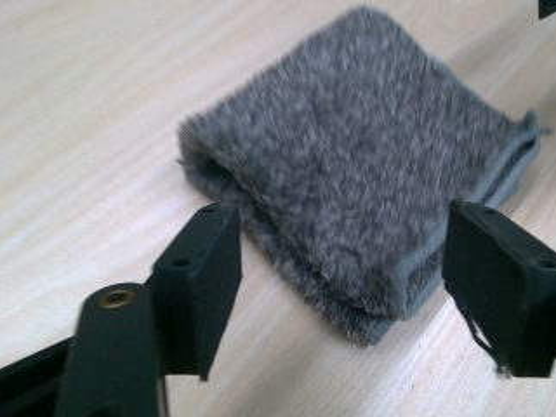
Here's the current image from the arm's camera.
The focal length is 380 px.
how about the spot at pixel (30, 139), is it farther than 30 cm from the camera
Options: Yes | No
No
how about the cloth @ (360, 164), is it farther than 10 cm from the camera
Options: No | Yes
Yes
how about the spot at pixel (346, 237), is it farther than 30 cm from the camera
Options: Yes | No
No
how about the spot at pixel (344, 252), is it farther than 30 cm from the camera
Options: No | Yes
No
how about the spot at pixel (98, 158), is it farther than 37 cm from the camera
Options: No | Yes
No
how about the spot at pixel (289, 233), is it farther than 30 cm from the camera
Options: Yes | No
No
